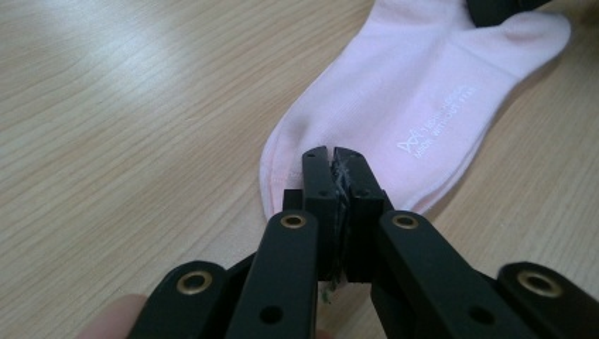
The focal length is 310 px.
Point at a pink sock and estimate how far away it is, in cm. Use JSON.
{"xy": [400, 103], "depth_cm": 12.8}
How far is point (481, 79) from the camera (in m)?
0.140
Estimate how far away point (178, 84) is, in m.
0.147
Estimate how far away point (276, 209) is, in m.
0.110
